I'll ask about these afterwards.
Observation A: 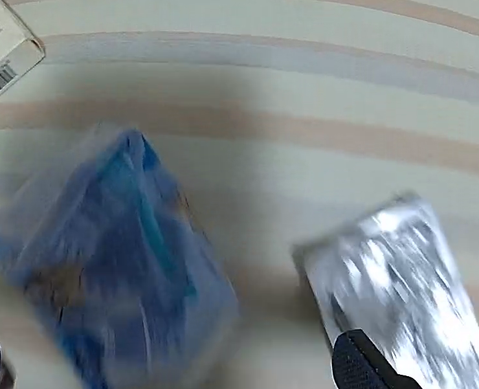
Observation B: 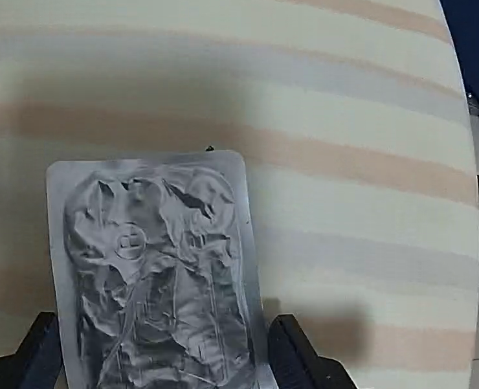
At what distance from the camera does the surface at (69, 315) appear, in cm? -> roughly 10.8 centimeters
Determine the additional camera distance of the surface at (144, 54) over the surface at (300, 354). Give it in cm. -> roughly 5.8 centimeters
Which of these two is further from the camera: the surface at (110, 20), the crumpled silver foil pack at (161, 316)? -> the surface at (110, 20)
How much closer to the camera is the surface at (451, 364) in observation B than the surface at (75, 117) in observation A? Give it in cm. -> 2.8 centimeters
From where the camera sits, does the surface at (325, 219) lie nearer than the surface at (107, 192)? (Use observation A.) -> nope
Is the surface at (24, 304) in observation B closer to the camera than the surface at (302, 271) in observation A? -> yep
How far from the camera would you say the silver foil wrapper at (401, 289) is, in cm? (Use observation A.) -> roughly 14.8 centimeters
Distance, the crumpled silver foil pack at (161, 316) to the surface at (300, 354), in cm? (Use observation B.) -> roughly 4.2 centimeters
